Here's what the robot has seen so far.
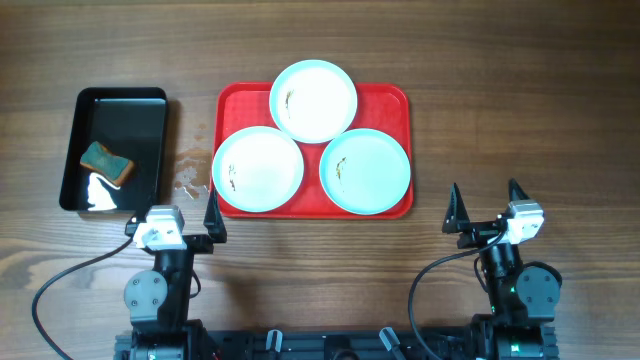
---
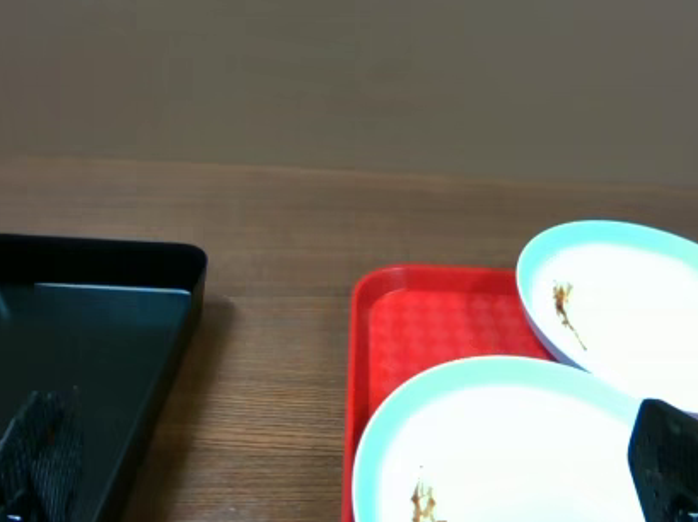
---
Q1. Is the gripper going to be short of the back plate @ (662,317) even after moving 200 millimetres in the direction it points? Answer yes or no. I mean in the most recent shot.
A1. yes

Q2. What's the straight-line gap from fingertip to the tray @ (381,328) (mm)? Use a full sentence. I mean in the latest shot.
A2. The straight-line distance between the gripper tips and the tray @ (381,328) is 287 millimetres.

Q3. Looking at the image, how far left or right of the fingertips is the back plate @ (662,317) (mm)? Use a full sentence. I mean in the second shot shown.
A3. The side offset from the fingertips to the back plate @ (662,317) works out to 223 millimetres right.

